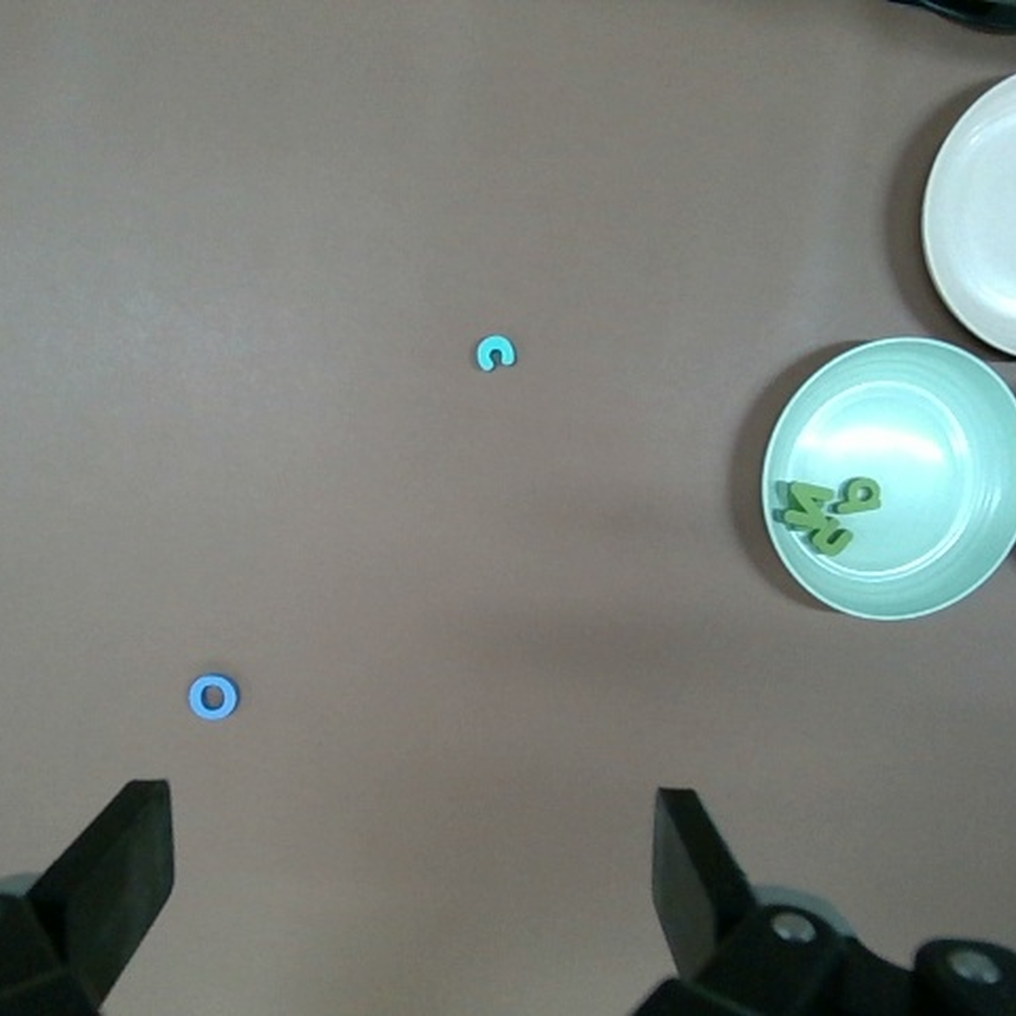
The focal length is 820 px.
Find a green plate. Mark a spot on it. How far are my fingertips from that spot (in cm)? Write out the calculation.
Where the fingertips would meet: at (414, 827), depth ≈ 16.4 cm
Green plate: at (898, 456), depth ≈ 58.9 cm
Forward = object depth - fingertip depth = 58.9 - 16.4 = 42.5 cm
Right of the fingertips ≈ 32.3 cm
Down from the fingertips ≈ -10.6 cm
Distance = √(forward² + right² + down²) = √(42.5² + 32.3² + (-10.6)²) = 54.4 cm
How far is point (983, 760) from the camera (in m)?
0.626
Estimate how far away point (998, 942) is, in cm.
64.5
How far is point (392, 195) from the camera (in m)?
0.550
